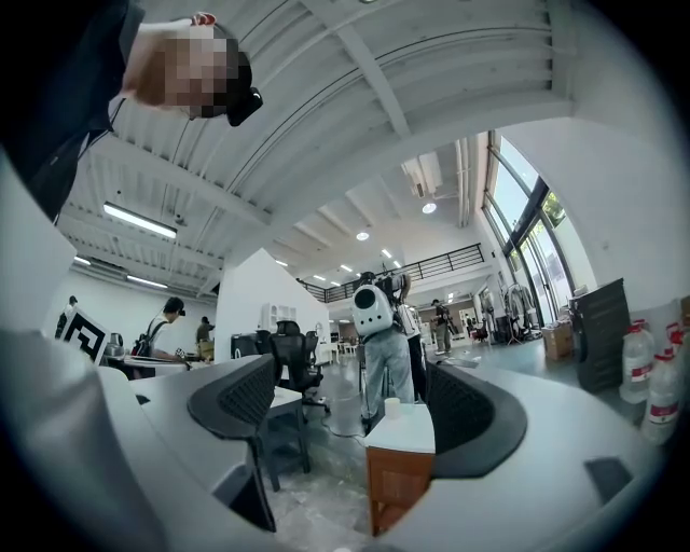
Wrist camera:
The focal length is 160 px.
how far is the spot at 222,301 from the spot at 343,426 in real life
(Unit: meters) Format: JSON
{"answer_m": 2.737}
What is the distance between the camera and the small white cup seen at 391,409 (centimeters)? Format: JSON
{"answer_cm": 67.7}
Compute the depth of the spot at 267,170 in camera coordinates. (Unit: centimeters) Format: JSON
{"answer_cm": 141.2}
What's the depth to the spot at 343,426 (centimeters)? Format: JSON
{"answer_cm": 128.5}
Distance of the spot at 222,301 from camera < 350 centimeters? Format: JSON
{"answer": true}
